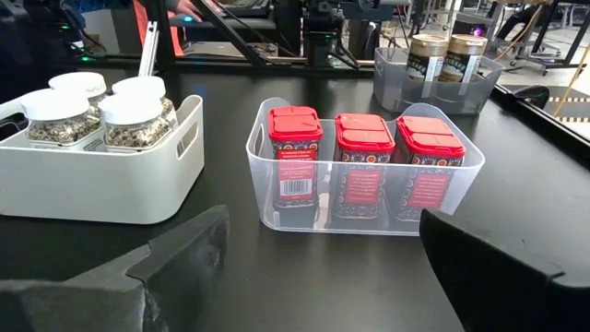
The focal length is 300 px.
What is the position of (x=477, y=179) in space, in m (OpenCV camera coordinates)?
(0.203, 0.014, 0.340)

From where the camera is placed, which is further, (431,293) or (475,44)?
(475,44)

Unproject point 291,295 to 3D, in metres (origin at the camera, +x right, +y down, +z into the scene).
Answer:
(-0.005, 0.092, 0.215)

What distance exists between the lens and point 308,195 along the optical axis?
0.237 metres

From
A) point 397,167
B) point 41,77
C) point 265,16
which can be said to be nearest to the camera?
point 397,167

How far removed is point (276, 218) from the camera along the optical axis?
0.847 ft

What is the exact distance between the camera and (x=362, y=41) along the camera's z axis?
4.409 ft

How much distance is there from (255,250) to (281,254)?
0.86 inches

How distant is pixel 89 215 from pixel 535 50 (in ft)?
16.811

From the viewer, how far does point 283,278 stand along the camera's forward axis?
0.227 meters

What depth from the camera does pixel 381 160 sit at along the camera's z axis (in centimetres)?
24.5

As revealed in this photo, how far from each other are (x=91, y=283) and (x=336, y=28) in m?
0.684

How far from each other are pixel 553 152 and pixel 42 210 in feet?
1.915

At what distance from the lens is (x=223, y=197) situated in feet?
0.991

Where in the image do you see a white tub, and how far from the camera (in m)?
(112, 190), 0.239 m

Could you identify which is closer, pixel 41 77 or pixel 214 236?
pixel 214 236

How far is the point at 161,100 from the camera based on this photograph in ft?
0.900

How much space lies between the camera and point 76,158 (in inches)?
8.69
